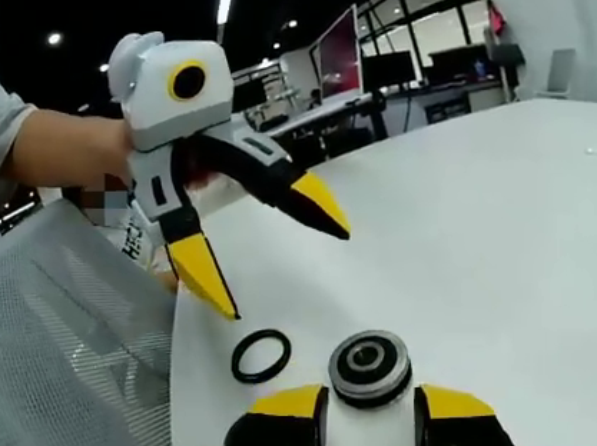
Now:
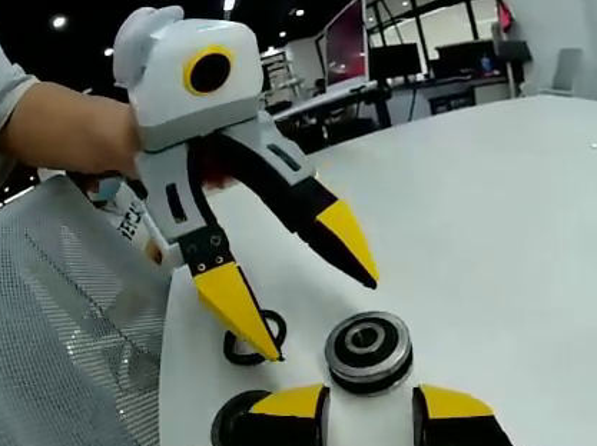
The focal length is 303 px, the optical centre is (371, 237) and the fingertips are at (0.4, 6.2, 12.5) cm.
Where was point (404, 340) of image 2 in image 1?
[403, 357]
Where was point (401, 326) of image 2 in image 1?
[399, 344]
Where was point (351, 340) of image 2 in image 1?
[353, 359]
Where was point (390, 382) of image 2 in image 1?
[391, 397]
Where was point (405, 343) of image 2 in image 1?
[404, 359]
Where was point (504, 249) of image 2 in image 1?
[499, 260]
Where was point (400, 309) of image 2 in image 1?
[396, 323]
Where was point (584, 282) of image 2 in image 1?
[578, 290]
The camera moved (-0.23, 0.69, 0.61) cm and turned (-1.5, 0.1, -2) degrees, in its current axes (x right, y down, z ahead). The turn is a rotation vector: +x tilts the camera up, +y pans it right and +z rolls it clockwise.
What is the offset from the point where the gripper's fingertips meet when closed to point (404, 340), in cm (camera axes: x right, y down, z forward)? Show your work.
Same point in image 1: (403, 357)
Lens distortion: small
Corrected for the turn = (403, 357) rotated by (1.5, -0.1, 2) degrees = (398, 349)
Disparity in y = 349 - 340 = 9 px, too small to triangulate
Depth: about 13.5 cm
Right of the camera: about 1.5 cm
Down from the camera: about 4.8 cm
Offset = (right, down, depth) - fingertips = (1.5, 4.8, 13.5) - (0.4, 6.2, 12.5) = (1.1, -1.4, 1.0) cm
Between the fingers? maybe
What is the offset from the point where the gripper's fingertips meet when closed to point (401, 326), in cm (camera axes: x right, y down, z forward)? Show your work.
Same point in image 1: (399, 344)
Lens distortion: small
Corrected for the turn = (399, 344) rotated by (1.5, -0.1, 2) degrees = (395, 336)
Disparity in y = 336 - 326 = 10 px
Pixels from centre = 336 - 237 = 99 px
Depth = (focal length * move down - pixels from centre * move ahead) / disparity = (303 * 0.69 - 99 * 0.61) / 10 = (209.07 - 60.39) / 10 = 148.68 / 10 = 14.9 cm
Right of the camera = (x - centre x) * depth / focal length = (401 - 371) * 14.9 / 303 = 1.5 cm
Down from the camera = (y - centre y) * depth / focal length = (326 - 237) * 14.9 / 303 = 4.4 cm
Offset = (right, down, depth) - fingertips = (1.5, 4.4, 14.9) - (0.4, 6.2, 12.5) = (1.1, -1.8, 2.4) cm
Between the fingers? no
